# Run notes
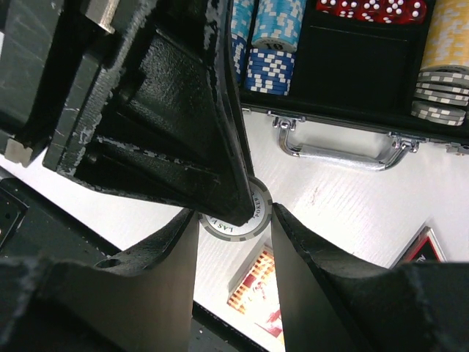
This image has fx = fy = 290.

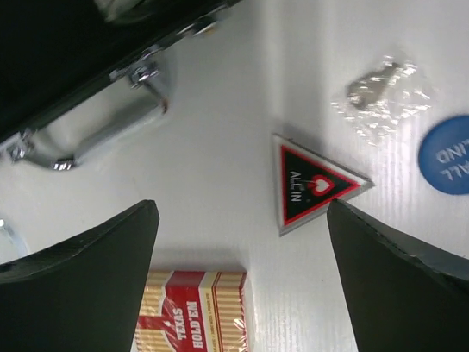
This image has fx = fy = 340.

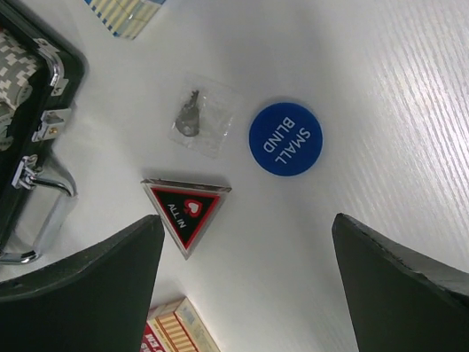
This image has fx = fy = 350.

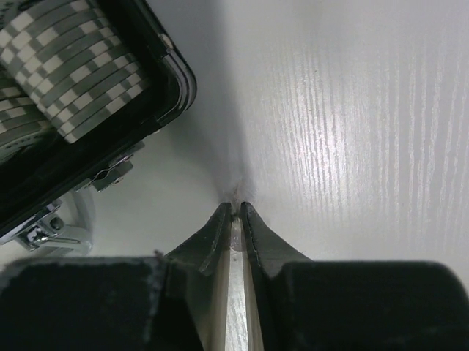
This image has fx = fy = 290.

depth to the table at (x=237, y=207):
16 cm.
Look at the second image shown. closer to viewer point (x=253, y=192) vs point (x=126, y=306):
Point (x=126, y=306).
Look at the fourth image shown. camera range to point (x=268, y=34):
13 cm.
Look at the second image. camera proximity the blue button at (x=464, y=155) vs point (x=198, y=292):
The blue button at (x=464, y=155).
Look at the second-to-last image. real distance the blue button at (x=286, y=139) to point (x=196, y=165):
7 cm.
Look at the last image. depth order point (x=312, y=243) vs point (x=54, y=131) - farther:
Point (x=312, y=243).
